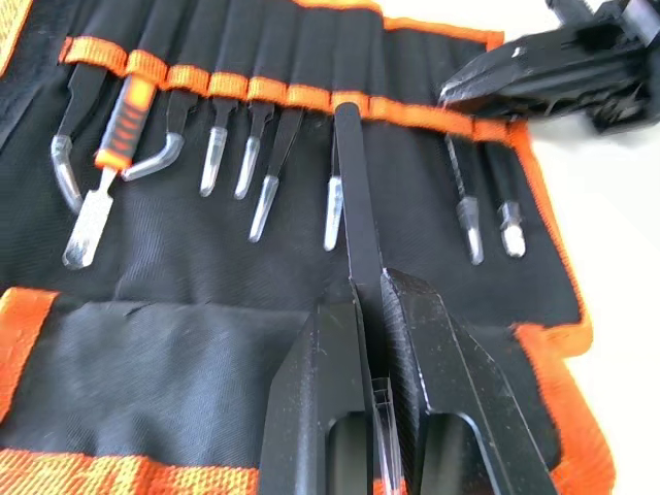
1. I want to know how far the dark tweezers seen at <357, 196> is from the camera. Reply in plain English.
The estimated depth of the dark tweezers seen at <357, 196> from the camera is 11.8 cm.
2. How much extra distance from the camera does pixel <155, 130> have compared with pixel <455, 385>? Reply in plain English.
Seen from the camera, pixel <155, 130> lies further off than pixel <455, 385> by about 7.8 cm.
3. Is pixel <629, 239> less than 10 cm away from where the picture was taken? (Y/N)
N
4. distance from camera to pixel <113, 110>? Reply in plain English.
The z-distance from the camera to pixel <113, 110> is 13.4 cm.
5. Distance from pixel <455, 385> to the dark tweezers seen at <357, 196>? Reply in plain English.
The actual distance between the dark tweezers seen at <357, 196> and pixel <455, 385> is close to 6.9 cm.
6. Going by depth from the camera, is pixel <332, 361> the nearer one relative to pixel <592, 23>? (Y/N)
Y
